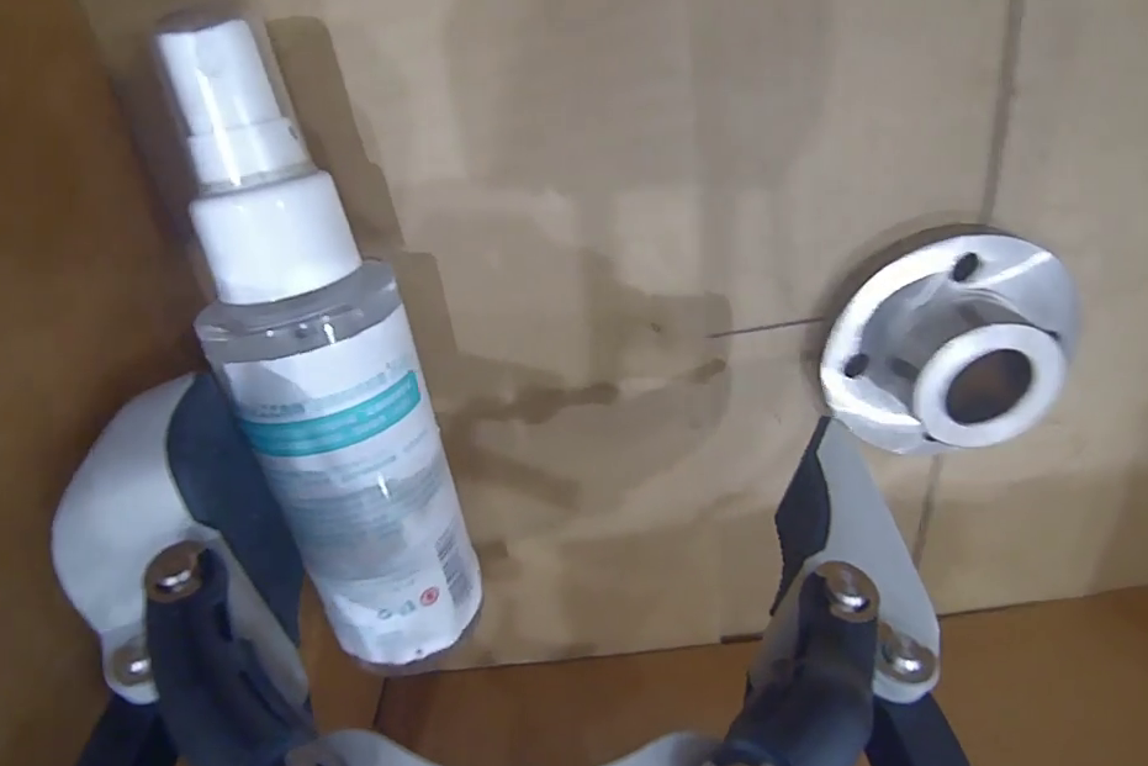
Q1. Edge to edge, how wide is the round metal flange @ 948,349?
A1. 0.060 m

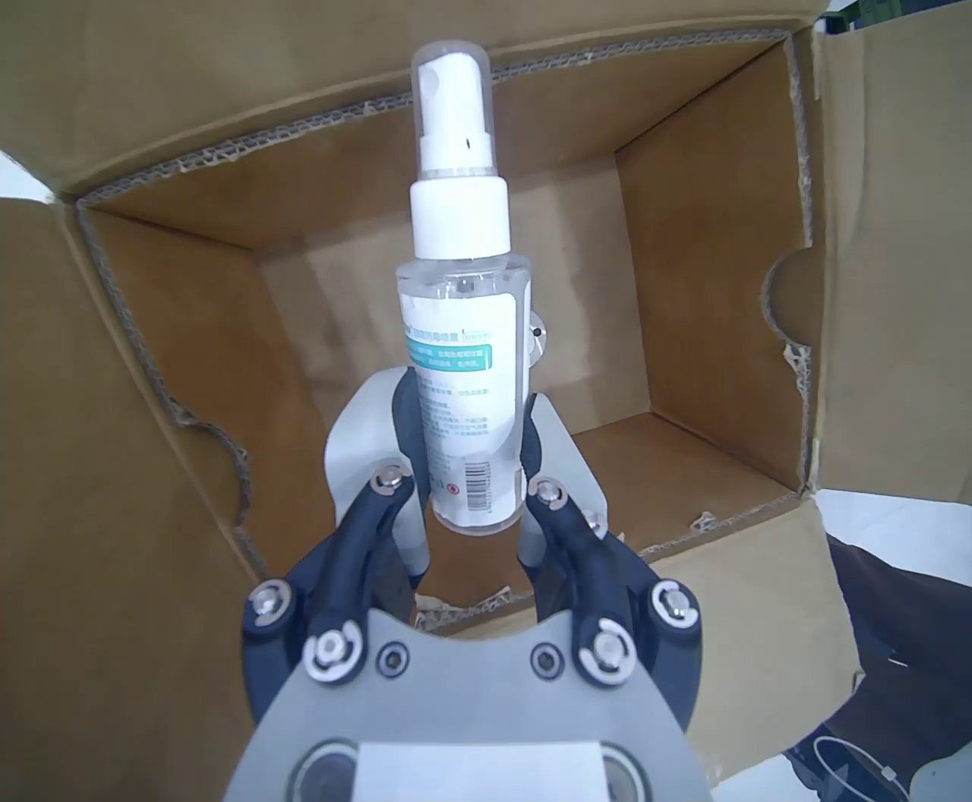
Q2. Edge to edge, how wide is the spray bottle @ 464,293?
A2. 0.037 m

